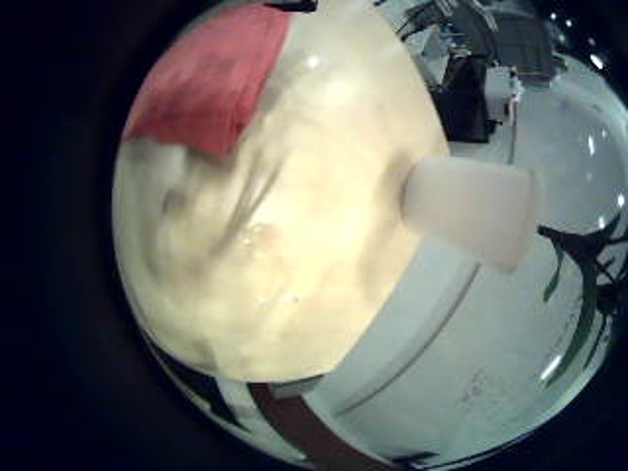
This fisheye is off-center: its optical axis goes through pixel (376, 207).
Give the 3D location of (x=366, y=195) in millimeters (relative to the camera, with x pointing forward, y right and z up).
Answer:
(205, -15, 17)

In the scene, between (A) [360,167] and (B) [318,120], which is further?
(A) [360,167]

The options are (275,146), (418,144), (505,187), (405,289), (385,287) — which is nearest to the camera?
(275,146)

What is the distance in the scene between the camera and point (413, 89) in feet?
0.665

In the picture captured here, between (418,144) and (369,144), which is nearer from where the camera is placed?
(369,144)

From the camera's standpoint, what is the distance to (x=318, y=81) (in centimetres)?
11.6

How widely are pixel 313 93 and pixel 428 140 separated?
8.99 inches

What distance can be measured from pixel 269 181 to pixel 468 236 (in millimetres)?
244

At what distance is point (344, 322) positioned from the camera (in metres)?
0.263

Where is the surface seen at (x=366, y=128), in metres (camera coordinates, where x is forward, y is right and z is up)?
(0.172, -0.014, 0.100)

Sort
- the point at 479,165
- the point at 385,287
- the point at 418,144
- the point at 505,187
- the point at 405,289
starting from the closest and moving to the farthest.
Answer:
the point at 505,187 → the point at 479,165 → the point at 418,144 → the point at 385,287 → the point at 405,289

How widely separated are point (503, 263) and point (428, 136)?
255mm

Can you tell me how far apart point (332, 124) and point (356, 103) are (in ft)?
0.139

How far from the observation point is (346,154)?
0.545ft

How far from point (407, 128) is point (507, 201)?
18.3 cm

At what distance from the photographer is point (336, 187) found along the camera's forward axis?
17.1 centimetres

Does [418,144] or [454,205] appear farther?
[418,144]

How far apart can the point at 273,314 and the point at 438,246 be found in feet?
2.528

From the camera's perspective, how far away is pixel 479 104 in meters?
0.612

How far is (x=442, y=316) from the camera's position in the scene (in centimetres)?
59.1

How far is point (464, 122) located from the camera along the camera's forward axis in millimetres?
788

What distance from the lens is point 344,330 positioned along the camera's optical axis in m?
0.273

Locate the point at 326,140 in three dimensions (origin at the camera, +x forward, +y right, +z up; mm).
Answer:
(145, -54, 72)
